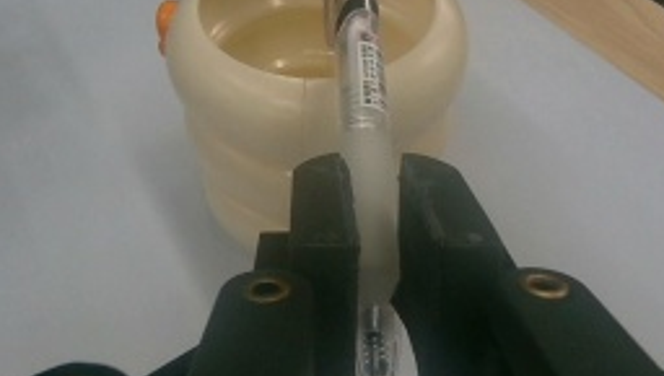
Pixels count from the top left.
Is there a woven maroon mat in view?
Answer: No.
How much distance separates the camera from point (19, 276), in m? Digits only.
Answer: 0.236
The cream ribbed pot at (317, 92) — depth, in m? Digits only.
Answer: 0.167
